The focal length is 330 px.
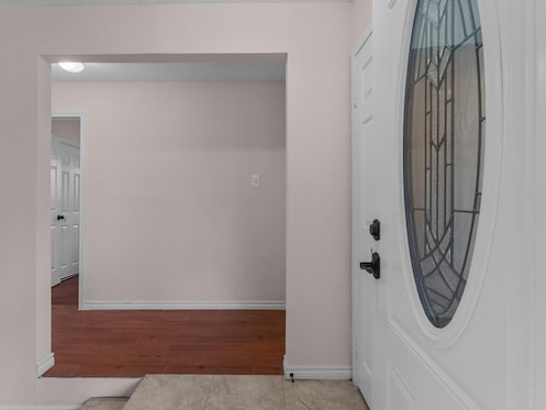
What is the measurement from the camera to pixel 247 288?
3252 millimetres

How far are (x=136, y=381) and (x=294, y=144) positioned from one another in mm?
1691

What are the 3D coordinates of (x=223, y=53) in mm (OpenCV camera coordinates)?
(-295, -900, 1943)

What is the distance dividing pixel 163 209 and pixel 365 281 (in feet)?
7.12

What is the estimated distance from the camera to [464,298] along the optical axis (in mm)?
598

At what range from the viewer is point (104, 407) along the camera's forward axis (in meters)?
1.89

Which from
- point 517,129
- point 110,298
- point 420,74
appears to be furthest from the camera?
point 110,298

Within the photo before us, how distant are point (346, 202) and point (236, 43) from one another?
1.14 m

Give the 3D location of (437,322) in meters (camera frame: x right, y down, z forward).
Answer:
(0.33, 0.23, 0.69)

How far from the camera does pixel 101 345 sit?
2.38m

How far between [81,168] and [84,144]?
0.77ft

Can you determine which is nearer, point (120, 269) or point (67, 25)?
point (67, 25)

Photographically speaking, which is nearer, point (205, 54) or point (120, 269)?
point (205, 54)

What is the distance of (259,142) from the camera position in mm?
3241

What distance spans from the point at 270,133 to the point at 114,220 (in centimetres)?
175

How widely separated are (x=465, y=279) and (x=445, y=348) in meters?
0.14

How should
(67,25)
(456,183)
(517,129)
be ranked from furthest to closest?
(67,25)
(456,183)
(517,129)

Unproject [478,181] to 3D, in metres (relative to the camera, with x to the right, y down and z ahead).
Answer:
(0.34, -0.04, 0.57)

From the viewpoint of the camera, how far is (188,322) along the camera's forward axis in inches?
114

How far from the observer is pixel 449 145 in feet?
2.22

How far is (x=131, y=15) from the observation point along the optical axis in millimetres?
1911

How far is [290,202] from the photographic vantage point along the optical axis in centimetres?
199

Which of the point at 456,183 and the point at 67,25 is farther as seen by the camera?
the point at 67,25
